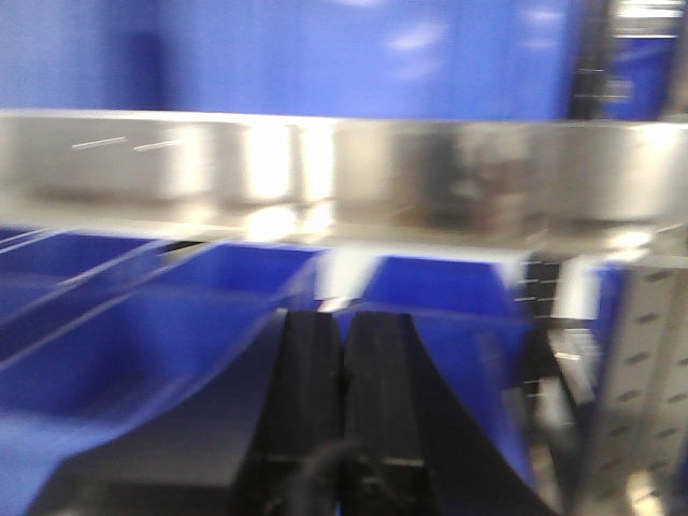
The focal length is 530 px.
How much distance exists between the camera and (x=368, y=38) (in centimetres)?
46.5

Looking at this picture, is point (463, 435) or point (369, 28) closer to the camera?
point (463, 435)

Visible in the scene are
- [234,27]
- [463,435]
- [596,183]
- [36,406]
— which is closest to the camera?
[463,435]

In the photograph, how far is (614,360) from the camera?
603mm

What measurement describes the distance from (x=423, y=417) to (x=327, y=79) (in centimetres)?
43.5

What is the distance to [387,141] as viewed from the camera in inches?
16.06

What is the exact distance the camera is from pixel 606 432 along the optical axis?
2.079 ft

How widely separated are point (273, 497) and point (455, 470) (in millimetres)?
25

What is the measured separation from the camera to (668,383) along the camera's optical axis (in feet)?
1.969

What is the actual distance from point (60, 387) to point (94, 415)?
76mm

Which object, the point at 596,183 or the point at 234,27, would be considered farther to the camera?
the point at 234,27

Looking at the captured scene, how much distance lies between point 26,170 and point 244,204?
202 mm

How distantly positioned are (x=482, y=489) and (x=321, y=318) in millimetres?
56

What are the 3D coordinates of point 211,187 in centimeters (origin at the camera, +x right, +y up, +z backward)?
(-10.2, 4.0, -45.1)

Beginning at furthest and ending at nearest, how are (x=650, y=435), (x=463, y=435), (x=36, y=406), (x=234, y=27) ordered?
(x=36, y=406)
(x=650, y=435)
(x=234, y=27)
(x=463, y=435)

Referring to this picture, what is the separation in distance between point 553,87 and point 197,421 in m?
0.432

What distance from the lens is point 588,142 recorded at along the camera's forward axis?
38.3 centimetres

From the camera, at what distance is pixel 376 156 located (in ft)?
1.357

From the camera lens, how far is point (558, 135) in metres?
0.384

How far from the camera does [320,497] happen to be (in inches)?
2.89

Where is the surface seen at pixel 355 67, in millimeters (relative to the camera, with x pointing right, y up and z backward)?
(21, 149, -473)

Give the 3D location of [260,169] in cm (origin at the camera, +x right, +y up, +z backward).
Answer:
(-5.9, 5.4, -43.7)
